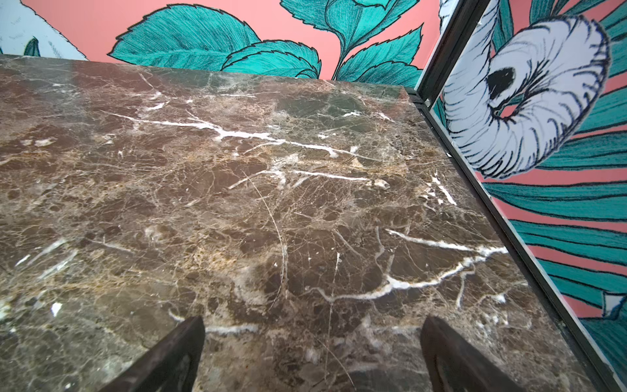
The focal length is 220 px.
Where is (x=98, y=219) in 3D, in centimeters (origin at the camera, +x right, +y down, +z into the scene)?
(-17.6, 1.2, 18.1)

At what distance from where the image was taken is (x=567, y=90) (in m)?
0.234

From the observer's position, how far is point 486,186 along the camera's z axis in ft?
1.069

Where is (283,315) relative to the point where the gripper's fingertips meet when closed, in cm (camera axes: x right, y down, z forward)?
(-1.9, 2.3, 6.1)

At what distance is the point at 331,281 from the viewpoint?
173 millimetres

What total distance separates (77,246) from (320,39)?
39.3cm

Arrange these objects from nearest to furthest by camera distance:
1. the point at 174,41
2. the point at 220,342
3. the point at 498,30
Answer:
the point at 220,342 → the point at 498,30 → the point at 174,41

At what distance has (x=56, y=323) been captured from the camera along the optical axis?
0.138 metres

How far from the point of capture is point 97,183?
0.658ft

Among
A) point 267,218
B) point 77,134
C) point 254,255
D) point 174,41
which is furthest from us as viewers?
point 174,41

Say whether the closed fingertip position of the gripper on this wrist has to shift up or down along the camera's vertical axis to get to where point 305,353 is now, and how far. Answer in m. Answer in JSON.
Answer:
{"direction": "down", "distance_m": 0.041}

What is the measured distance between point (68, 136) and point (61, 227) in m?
0.116

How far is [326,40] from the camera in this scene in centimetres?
36.2

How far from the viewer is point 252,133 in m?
0.266

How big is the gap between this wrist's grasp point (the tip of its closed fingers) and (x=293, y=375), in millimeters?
65

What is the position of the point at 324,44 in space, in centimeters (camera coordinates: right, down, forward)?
(2.2, -24.7, 36.6)

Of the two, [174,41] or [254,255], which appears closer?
[254,255]

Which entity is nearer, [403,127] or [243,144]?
[243,144]

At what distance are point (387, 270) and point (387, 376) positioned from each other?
0.224ft

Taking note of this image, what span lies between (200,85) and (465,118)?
0.415 m

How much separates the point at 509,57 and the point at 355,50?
0.215 metres

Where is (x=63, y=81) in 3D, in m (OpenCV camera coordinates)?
(-0.318, -0.147, 0.282)

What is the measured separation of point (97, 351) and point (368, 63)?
0.471 m

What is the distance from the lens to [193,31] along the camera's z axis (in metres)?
0.338

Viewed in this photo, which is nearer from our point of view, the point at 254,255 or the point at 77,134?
the point at 254,255

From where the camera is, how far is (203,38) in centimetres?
34.5

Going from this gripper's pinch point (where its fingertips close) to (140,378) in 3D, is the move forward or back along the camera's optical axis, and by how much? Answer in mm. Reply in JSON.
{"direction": "back", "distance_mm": 32}
